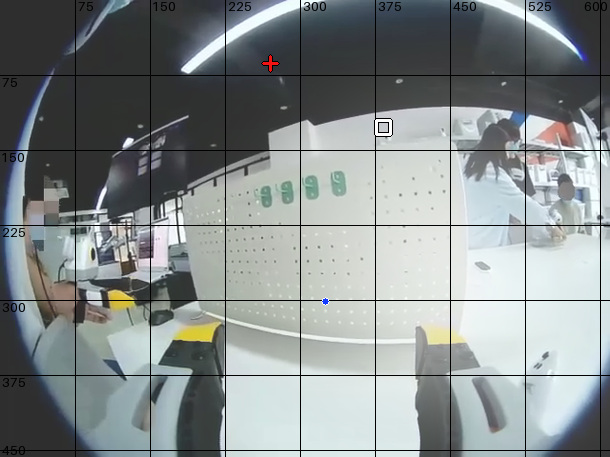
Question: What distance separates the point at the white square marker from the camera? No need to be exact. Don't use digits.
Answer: two hundred forty-nine centimetres

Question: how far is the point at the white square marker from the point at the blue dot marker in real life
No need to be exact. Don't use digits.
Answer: two hundred eighty-five centimetres

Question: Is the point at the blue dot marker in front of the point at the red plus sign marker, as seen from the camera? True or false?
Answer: true

